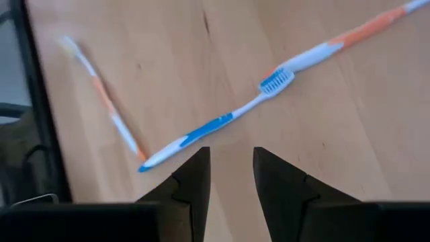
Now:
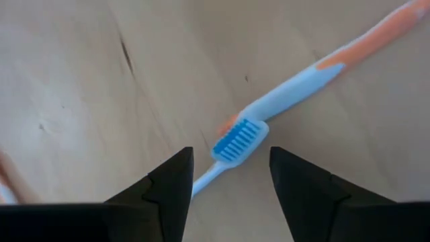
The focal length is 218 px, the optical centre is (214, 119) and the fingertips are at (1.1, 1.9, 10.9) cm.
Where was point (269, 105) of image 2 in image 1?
[296, 63]
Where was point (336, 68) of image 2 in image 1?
[339, 45]
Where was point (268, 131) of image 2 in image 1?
[294, 78]
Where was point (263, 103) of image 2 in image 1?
[292, 61]
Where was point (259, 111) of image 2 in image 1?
[290, 66]
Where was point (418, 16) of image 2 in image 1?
[390, 21]
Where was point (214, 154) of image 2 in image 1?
[260, 87]
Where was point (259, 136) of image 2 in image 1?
[289, 79]
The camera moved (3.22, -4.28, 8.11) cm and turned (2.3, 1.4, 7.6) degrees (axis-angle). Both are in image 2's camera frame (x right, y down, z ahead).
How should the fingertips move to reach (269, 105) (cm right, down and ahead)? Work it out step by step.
Match in image 1: (296, 63)
Lens distortion: small
Without the rotation = (296, 63) rotated by (-2.3, -1.4, -7.6) degrees = (282, 63)
Disparity in y = 63 - 105 = -42 px
Pixels from centre = 63 - 119 = -56 px
Depth = (focal length * move down - pixels from centre * move ahead) / disparity = (218 * (-4.28) - (-56) * 8.11) / (-42) = (-933.04 - (-454.16)) / (-42) = -478.88 / (-42) = 11.4 cm
Right of the camera = (x - centre x) * depth / focal length = (269 - 214) * 11.4 / 218 = 2.9 cm
Down from the camera = (y - centre y) * depth / focal length = (105 - 119) * 11.4 / 218 = -0.7 cm
Offset = (right, down, depth) - fingertips = (2.9, -0.7, 11.4) - (1.1, 1.9, 10.9) = (1.8, -2.6, 0.5) cm
Would closing now pinch that exact spot? no
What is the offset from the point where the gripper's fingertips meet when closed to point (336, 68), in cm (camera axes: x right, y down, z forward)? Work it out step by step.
Match in image 1: (339, 45)
Lens distortion: small
Without the rotation = (339, 45) rotated by (-2.3, -1.4, -7.6) degrees = (320, 40)
Disparity in y = 40 - 68 = -28 px
Pixels from centre = 40 - 119 = -79 px
Depth = (focal length * move down - pixels from centre * move ahead) / disparity = (218 * (-4.28) - (-79) * 8.11) / (-28) = (-933.04 - (-640.69)) / (-28) = -292.35 / (-28) = 10.4 cm
Right of the camera = (x - centre x) * depth / focal length = (336 - 214) * 10.4 / 218 = 5.8 cm
Down from the camera = (y - centre y) * depth / focal length = (68 - 119) * 10.4 / 218 = -2.4 cm
Offset = (right, down, depth) - fingertips = (5.8, -2.4, 10.4) - (1.1, 1.9, 10.9) = (4.7, -4.3, -0.5) cm
Would closing now pinch that exact spot? no
